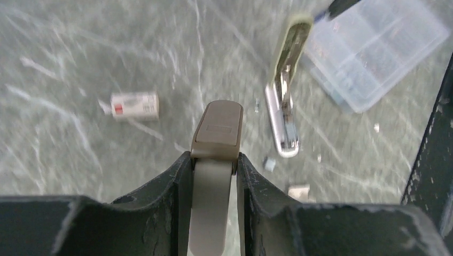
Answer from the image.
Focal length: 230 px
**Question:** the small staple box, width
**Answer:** ~32 mm.

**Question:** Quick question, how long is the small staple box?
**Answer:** ~57 mm.

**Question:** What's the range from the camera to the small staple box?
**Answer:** ~286 mm.

